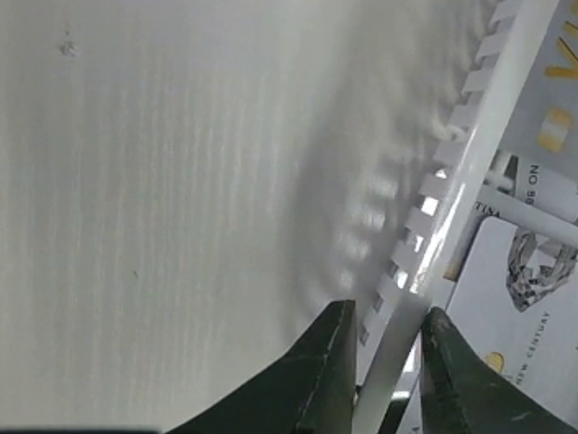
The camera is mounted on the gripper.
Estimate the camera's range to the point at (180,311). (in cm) 16.5cm
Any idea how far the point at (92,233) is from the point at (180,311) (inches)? 1.1in
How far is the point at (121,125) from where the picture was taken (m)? 0.155m
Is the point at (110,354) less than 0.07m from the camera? No
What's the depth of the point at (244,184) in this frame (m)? 0.162m
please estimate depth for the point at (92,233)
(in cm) 15.7cm
